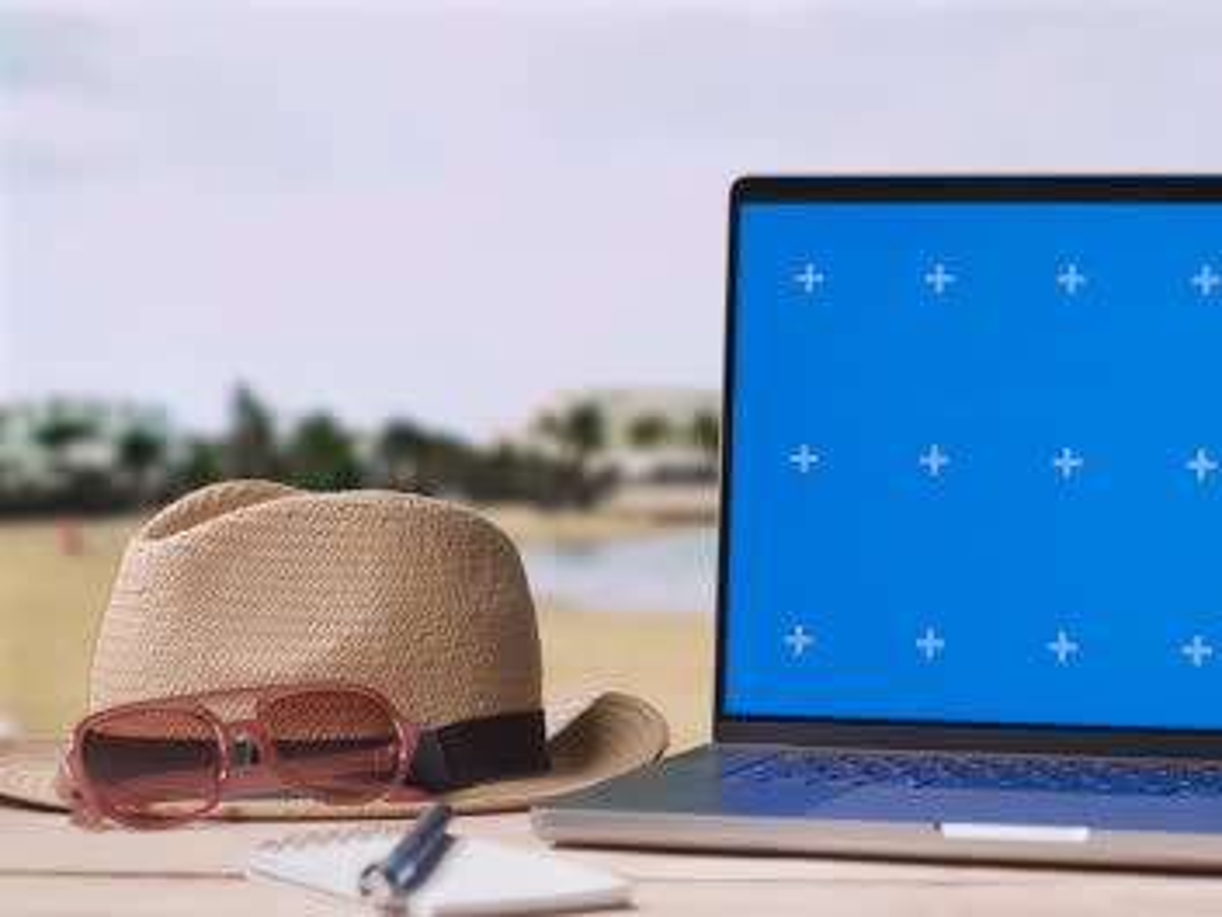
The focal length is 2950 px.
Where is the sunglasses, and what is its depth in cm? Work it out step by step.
Pixel: (237, 752)
Edges: (60, 772), (418, 734)
Size in the image = sqrt((418 - 60)^2 + (772 - 734)^2) = 360 px
Real size ≈ 14.8 cm
Distance = focal length * real size / size in the image = 2950 * 14.8 / 360 = 121.3 cm
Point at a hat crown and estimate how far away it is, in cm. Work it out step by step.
Pixel: (321, 602)
Edges: (112, 592), (532, 613)
Size in the image = sqrt((532 - 112)^2 + (613 - 592)^2) = 421 px
Real size ≈ 17.8 cm
Distance = focal length * real size / size in the image = 2950 * 17.8 / 421 = 124.7 cm
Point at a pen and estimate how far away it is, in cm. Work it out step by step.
Pixel: (407, 859)
Edges: (369, 897), (449, 807)
Size in the image = sqrt((449 - 369)^2 + (897 - 807)^2) = 120 px
Real size ≈ 4.2 cm
Distance = focal length * real size / size in the image = 2950 * 4.2 / 120 = 103.2 cm
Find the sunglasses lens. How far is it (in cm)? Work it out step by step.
Pixel: (335, 745)
Edges: (262, 710), (397, 772)
Size in the image = sqrt((397 - 262)^2 + (772 - 710)^2) = 149 px
Real size ≈ 6.2 cm
Distance = focal length * real size / size in the image = 2950 * 6.2 / 149 = 122.8 cm
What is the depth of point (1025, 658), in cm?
125.4
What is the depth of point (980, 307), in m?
1.270
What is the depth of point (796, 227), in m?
1.284
